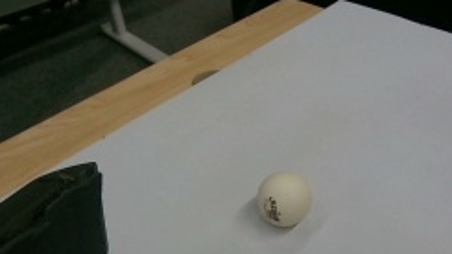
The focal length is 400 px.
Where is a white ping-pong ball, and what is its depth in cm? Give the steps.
Position in the image: (285, 197)
Endpoints: (257, 198), (310, 198)
Size in the image = 310 - 257 = 53 px
Actual size: about 3.8 cm
Depth = focal length * actual size / size in the image = 400 * 3.8 / 53 = 28.7 cm
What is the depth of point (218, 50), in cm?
52.8
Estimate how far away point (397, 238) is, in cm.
29.2
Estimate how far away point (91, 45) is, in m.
1.803
